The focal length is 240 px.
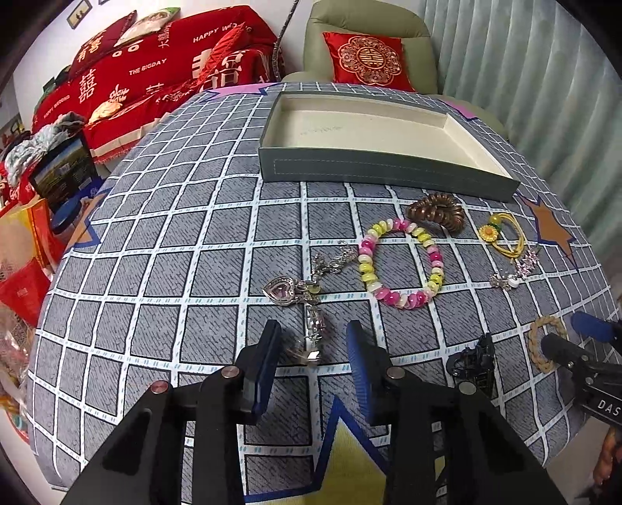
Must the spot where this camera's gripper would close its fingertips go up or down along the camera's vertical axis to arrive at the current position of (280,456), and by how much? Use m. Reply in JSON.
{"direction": "down", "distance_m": 0.058}

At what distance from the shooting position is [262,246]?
0.534 feet

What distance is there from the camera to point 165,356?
0.11 meters

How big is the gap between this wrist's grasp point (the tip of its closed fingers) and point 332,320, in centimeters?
1.2

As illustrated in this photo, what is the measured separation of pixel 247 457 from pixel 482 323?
0.17m

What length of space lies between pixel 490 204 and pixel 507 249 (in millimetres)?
63

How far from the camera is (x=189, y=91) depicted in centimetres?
74.3

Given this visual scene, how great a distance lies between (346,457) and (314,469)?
0.02m

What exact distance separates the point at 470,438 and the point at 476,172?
234mm

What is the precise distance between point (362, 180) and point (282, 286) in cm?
12.5

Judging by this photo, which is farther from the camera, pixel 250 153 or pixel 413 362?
pixel 250 153

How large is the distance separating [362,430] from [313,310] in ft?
0.24

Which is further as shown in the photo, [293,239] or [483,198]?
[483,198]

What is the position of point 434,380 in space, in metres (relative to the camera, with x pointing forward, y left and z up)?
(0.113, -0.068, -0.065)

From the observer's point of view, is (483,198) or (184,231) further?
(483,198)

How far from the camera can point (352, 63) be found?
800 mm

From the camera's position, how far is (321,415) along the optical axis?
10.3 cm

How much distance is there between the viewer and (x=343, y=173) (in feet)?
0.65

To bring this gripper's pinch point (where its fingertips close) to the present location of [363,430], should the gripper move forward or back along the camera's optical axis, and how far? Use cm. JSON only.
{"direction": "back", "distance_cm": 3.2}

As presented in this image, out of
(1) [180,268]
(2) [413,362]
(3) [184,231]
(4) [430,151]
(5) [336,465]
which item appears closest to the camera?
(5) [336,465]

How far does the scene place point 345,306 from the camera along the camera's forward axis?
0.14 meters

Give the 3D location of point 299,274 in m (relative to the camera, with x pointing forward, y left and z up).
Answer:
(0.150, 0.009, -0.005)

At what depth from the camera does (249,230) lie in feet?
0.56

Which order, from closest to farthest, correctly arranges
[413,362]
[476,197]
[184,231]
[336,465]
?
1. [336,465]
2. [413,362]
3. [184,231]
4. [476,197]

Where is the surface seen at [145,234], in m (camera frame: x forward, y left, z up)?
(0.167, 0.143, 0.026)

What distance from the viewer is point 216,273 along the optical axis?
5.86 inches

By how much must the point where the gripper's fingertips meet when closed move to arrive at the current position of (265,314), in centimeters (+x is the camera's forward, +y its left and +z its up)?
(0.4, 2.7, 0.7)
